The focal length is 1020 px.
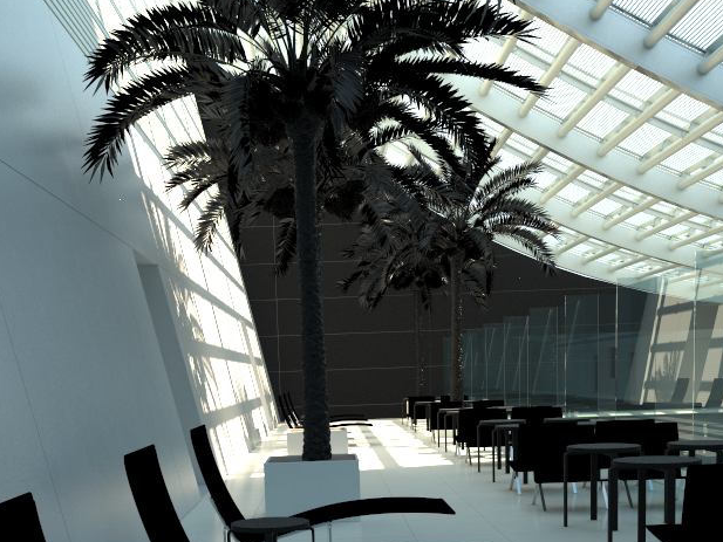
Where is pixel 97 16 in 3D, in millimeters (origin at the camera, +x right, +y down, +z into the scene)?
(-3922, -3663, 16262)

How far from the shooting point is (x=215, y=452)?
15.5 meters

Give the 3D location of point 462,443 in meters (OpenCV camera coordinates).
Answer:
(1.99, 3.32, 19.92)

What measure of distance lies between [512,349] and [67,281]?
14400 millimetres

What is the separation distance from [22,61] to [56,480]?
4597 mm

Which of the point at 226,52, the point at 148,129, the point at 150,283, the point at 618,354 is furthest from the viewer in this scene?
the point at 148,129

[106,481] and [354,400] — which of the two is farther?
[354,400]

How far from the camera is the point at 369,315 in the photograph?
35904mm

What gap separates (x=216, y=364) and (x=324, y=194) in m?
4.18

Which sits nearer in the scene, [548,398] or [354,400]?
[548,398]

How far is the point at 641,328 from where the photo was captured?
13.6 meters

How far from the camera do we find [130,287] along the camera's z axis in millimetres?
12116

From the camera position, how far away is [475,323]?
118 ft

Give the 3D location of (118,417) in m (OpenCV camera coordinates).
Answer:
(-2.24, 1.32, 9.33)

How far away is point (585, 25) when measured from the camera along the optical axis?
17.7 m

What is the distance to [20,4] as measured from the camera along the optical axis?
34.6 ft

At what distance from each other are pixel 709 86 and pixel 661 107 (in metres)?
1.99

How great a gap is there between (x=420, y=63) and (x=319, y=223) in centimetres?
606

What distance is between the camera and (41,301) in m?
7.85

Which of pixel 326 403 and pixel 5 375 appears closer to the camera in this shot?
pixel 5 375

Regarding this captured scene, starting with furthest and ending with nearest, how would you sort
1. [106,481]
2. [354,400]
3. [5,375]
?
1. [354,400]
2. [106,481]
3. [5,375]

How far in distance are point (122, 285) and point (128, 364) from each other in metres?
1.34

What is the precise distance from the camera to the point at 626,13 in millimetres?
17863
